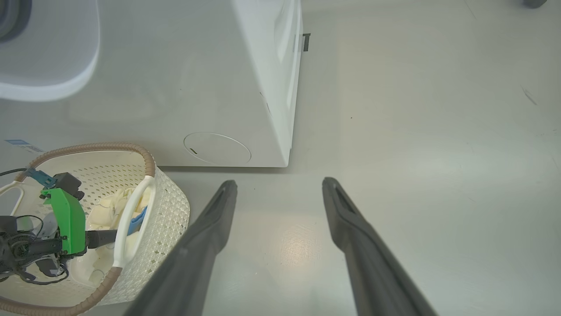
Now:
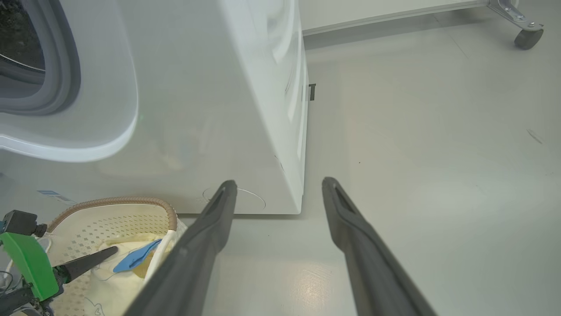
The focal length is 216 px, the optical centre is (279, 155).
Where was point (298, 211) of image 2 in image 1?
[285, 164]
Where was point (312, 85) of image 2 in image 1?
[306, 34]
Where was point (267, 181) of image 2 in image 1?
[253, 126]
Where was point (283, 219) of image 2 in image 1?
[270, 172]
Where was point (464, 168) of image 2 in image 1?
[458, 126]
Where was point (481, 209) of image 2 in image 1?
[470, 167]
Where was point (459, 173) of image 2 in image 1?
[453, 132]
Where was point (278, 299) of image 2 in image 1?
[262, 249]
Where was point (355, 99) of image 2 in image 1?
[352, 52]
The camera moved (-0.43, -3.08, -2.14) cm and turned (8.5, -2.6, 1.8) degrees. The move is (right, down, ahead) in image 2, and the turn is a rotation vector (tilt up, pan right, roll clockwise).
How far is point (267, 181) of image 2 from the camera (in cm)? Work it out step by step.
In image 1: (253, 126)
Lens distortion: small
Without the rotation = (253, 126) rotated by (-8.5, 2.6, -1.8) degrees = (263, 159)
Parallax in y = 159 - 181 = -22 px
Pixels from centre = 159 - 155 = 4 px
Depth = (focal length × move down - pixels from centre × move ahead) / parallax = (216 × (-3.08) - 4 × (-2.14)) / (-22) = (-665.28 - (-8.56)) / (-22) = -656.72 / (-22) = 29.9 cm
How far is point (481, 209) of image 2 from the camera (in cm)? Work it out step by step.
In image 1: (470, 167)
Lens distortion: too large to triangulate
Estimated depth ≈ 35.1 cm
